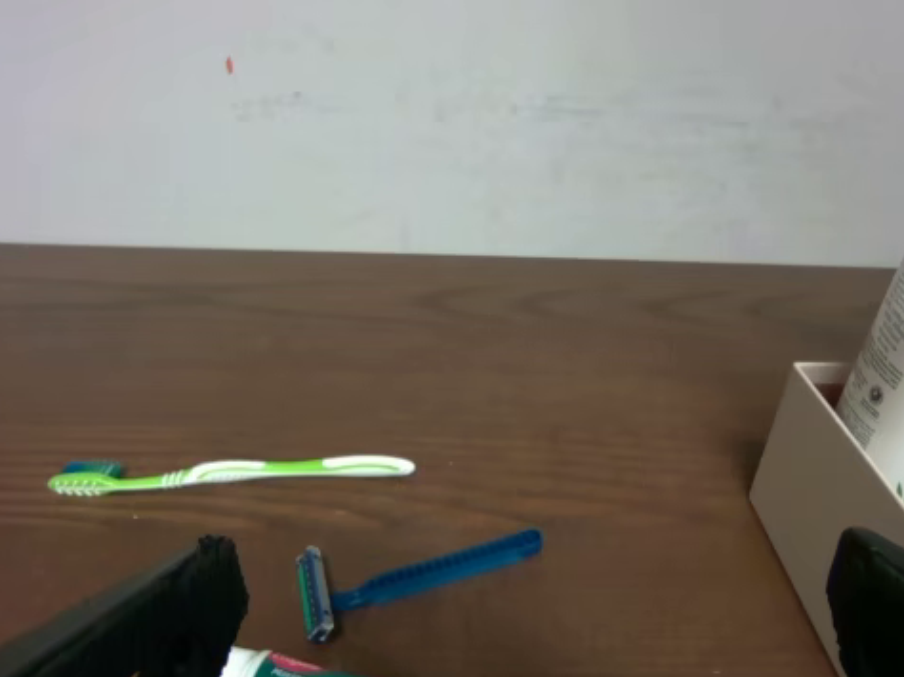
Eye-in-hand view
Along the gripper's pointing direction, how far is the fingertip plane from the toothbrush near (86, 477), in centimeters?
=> 19.3cm.
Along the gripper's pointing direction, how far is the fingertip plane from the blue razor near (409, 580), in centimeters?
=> 14.0cm.
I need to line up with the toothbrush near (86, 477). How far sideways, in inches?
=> Left: 9.2in.
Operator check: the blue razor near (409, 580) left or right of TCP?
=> Left.
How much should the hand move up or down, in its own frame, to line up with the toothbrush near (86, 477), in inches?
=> Down: 5.4in.
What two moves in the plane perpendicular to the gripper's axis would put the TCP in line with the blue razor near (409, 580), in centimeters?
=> Left: 5.2cm / down: 15.4cm.
